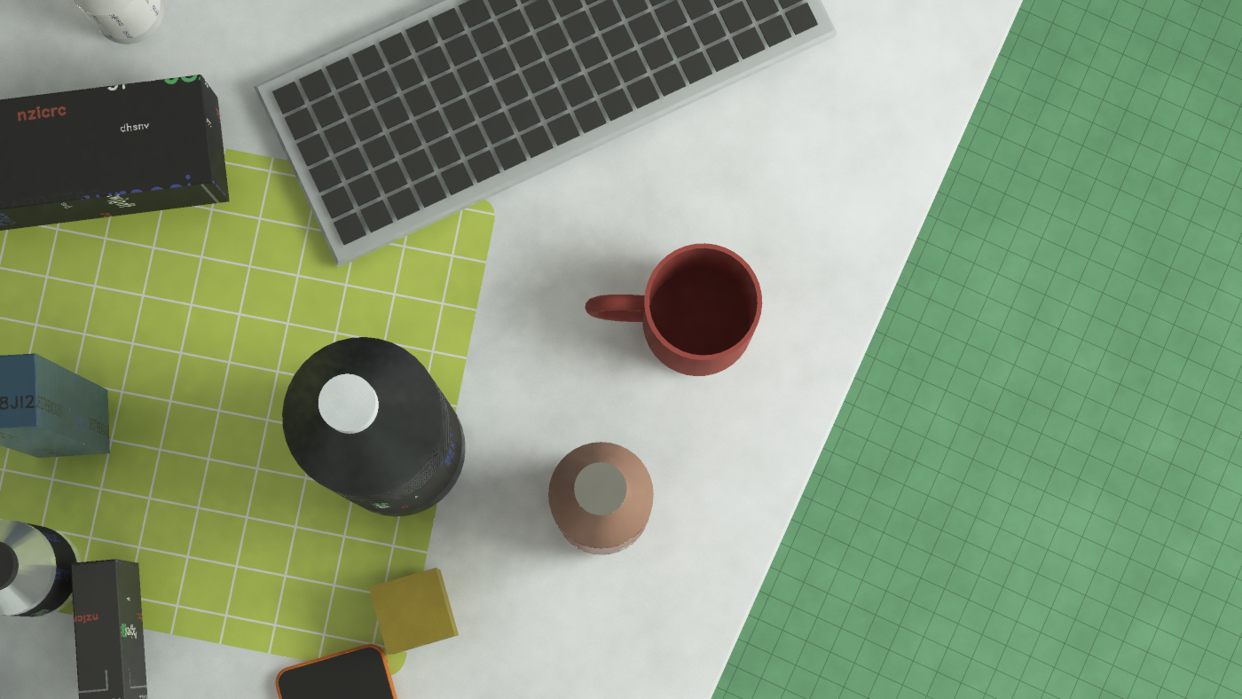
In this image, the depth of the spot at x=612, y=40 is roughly 1.7 m.
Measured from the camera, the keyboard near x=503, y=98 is 1.6 m away.
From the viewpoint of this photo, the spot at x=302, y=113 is 1.6 m away.
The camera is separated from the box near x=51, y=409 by 1.5 m.
